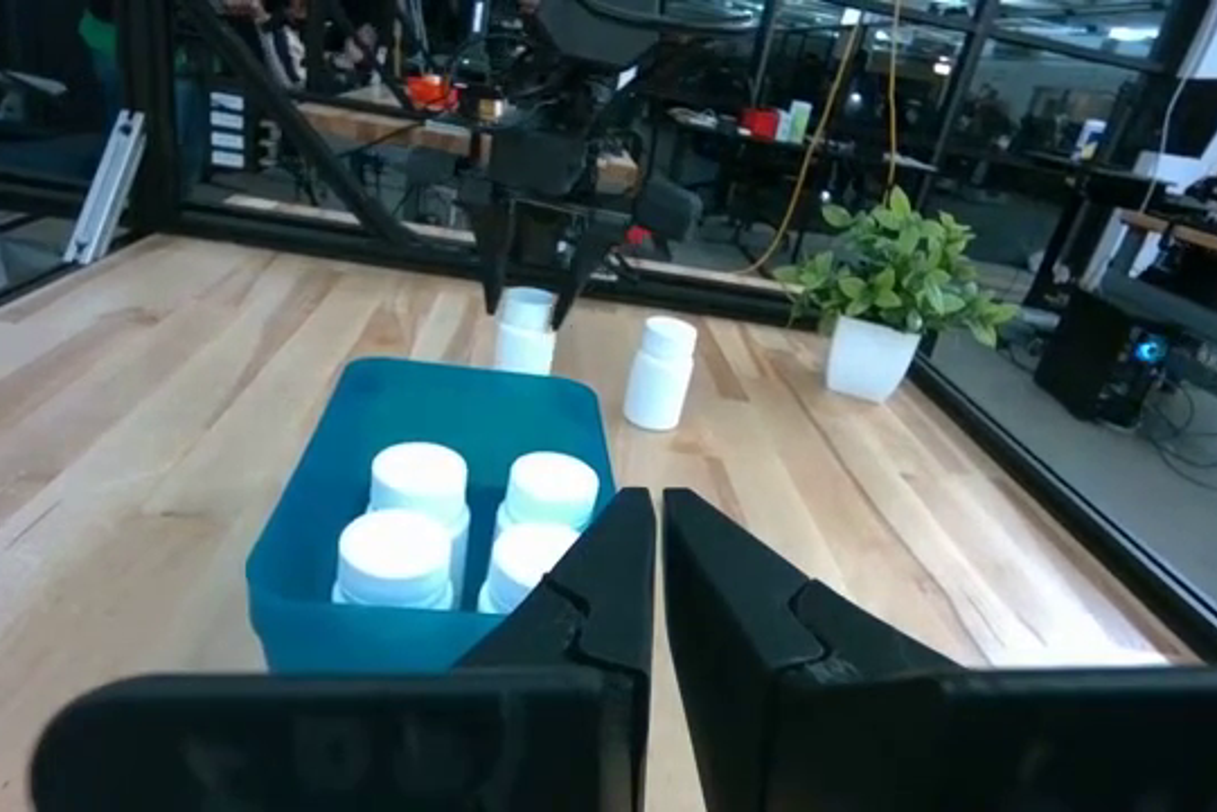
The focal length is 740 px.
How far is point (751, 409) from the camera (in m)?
0.561
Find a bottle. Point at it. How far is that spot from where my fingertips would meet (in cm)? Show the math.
Where the fingertips would meet: pixel (673, 529), depth ≈ 10.9 cm
Bottle: pixel (659, 382), depth ≈ 48.6 cm
Forward = object depth - fingertip depth = 48.6 - 10.9 = 37.7 cm
Right of the fingertips ≈ 2.7 cm
Down from the fingertips ≈ -3.3 cm
Straight-line distance = sqrt(forward^2 + right^2 + down^2) = sqrt(37.7^2 + 2.7^2 + (-3.3)^2) = 37.9 cm
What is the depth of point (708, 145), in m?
3.677
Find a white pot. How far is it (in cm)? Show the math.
Pixel: (868, 357)
Opposite edges: (830, 352), (907, 371)
Apparent size = sqrt((907 - 830)^2 + (371 - 352)^2) = 79 px
True size ≈ 6.2 cm
Distance = focal length * true size / apparent size = 740 * 6.2 / 79 = 58.1 cm
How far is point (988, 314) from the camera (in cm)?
56.5
